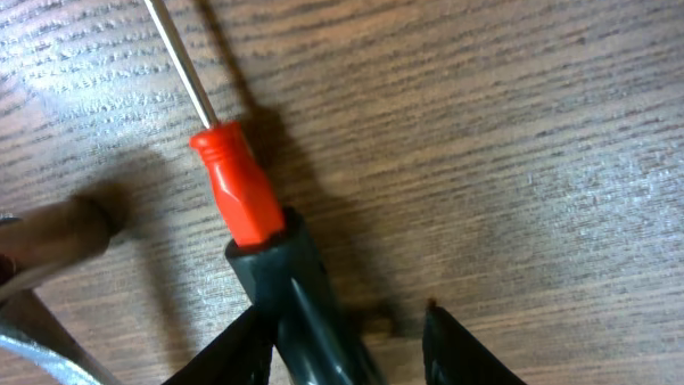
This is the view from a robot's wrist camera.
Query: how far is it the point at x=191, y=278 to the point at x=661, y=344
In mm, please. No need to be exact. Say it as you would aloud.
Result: One hundred twenty-six millimetres
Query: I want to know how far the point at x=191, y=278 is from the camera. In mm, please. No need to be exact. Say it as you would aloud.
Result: Ninety-seven millimetres
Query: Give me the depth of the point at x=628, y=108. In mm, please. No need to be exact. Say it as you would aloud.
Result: Seventy-two millimetres
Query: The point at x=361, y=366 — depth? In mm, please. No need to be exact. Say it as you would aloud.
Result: Eighty-nine millimetres
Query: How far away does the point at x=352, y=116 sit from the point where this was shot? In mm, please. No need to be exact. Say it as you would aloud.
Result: Seventy-six millimetres
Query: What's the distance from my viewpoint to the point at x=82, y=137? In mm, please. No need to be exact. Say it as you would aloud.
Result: Eighty-three millimetres
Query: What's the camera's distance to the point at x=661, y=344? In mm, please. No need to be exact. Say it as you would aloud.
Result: Ninety-seven millimetres
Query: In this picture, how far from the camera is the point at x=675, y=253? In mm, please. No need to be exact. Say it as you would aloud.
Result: Eighty-five millimetres
